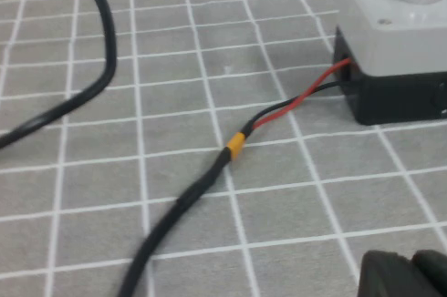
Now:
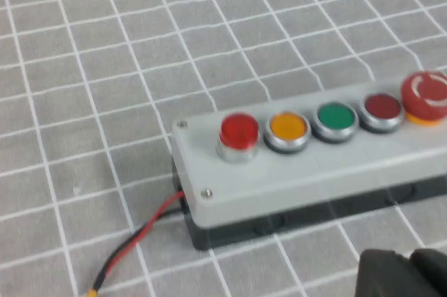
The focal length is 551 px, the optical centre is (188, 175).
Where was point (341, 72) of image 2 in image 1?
out of view
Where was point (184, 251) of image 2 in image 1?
[344, 123]
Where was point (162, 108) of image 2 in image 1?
[322, 17]
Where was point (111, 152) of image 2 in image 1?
[266, 46]
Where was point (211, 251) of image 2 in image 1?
[375, 126]
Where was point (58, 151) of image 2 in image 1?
[212, 42]
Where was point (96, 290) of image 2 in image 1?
[243, 134]
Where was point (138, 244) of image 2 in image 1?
[290, 112]
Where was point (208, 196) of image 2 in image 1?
[386, 23]
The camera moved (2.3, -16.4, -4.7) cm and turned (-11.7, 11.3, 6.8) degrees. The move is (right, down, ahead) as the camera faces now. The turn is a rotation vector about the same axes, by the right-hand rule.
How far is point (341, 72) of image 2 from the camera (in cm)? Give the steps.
Match in image 1: out of view, so can't triangulate
Depth by eye ≈ 49.0 cm
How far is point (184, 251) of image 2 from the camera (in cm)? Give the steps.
Match in image 1: (344, 123)
Lens distortion: small
Corrected for the turn = (344, 123) rotated by (11.7, -11.3, -6.8) degrees = (222, -3)
Disparity in y = -3 − 251 = -254 px
Pixels from centre = -3 − 175 = -178 px
Depth = (focal length × move down − pixels from centre × move ahead) ÷ disparity = (551 × (-16.4) − (-178) × (-4.7)) ÷ (-254) = (-9036.4 − 836.6) ÷ (-254) = -9873 ÷ (-254) = 38.9 cm
